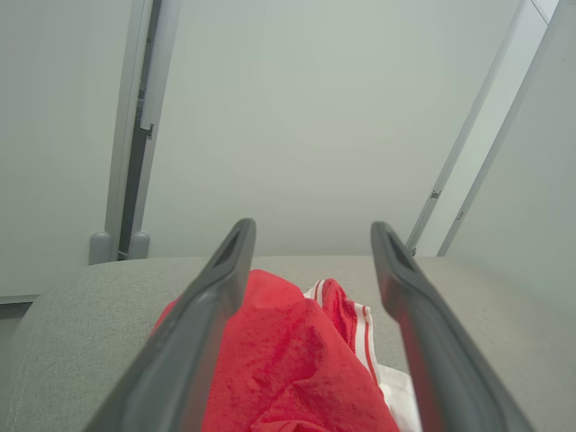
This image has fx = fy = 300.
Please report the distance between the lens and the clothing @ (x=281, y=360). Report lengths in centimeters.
About 23.7 cm
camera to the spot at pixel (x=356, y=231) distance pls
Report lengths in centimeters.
About 109.1 cm
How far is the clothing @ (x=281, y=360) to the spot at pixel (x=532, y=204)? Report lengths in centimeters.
About 99.6 cm
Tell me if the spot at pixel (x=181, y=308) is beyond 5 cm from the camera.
Yes
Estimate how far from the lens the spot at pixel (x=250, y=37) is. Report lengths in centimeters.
About 63.4 cm
